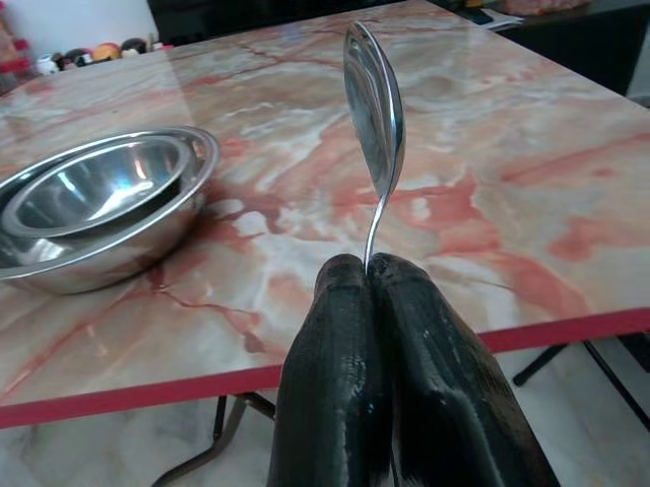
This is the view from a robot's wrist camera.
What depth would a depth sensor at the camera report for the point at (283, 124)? 40.8 cm.
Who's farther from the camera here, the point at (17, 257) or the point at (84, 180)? The point at (84, 180).
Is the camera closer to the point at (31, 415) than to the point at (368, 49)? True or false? False.
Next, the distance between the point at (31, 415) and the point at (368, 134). 20.5 cm.
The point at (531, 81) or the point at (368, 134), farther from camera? The point at (531, 81).
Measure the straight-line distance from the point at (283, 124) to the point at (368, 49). 30.6 cm.
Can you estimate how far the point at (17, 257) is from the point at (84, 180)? 8.2 cm.
